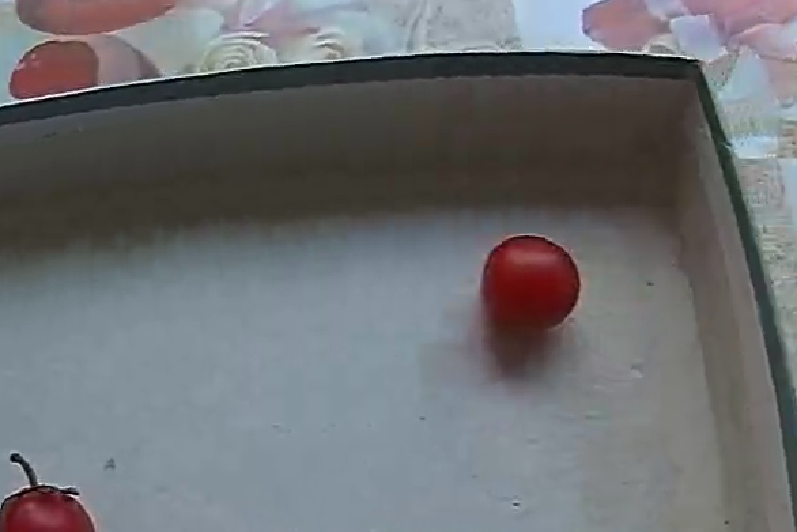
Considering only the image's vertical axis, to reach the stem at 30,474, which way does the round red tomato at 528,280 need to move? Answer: down
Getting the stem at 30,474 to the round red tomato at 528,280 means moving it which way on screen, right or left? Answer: right
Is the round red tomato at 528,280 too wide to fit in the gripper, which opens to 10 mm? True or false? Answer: true
